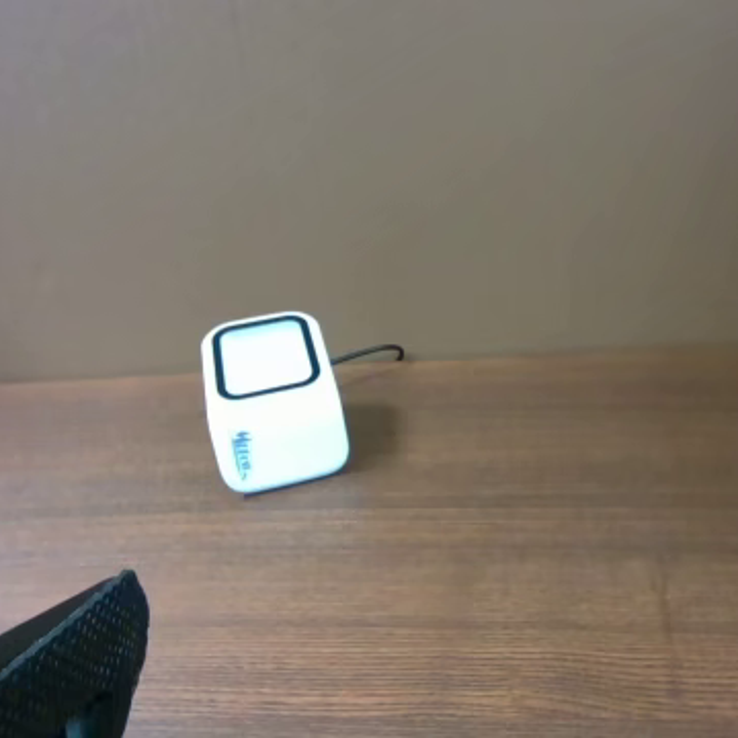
the white scanner - width: 3.4 in
the white scanner distance from viewpoint: 17.7 in
